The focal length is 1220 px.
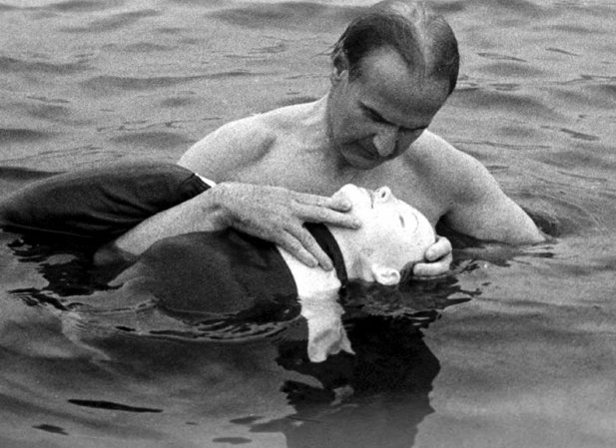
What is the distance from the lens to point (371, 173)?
211 inches

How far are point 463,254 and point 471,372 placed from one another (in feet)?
3.44

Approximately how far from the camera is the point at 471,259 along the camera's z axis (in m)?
5.38

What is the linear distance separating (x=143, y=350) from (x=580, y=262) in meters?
2.14

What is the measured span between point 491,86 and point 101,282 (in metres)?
4.10

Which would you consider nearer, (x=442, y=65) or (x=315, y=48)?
(x=442, y=65)

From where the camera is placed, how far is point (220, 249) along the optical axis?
4481 mm

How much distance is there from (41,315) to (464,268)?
6.02 ft

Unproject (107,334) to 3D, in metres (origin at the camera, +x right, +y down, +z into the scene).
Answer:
(-0.73, 0.40, 4.42)

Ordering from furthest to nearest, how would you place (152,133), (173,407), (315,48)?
(315,48) > (152,133) > (173,407)

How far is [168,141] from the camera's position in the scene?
683 cm

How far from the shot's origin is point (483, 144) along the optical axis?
716 cm

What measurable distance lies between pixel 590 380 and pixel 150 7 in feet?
18.7

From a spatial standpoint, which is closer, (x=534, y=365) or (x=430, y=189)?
(x=534, y=365)

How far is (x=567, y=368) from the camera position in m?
4.54

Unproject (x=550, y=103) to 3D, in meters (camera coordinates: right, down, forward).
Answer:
(1.55, -0.77, 7.83)

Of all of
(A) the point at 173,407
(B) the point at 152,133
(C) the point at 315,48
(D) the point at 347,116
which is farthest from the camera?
(C) the point at 315,48

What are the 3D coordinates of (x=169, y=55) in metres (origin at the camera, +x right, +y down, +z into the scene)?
(-0.94, -1.14, 8.27)

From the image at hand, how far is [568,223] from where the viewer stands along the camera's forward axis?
6029 millimetres

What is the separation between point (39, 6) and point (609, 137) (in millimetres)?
4241

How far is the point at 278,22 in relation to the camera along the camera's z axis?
909 centimetres

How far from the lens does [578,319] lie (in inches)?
194

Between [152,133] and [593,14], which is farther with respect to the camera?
[593,14]
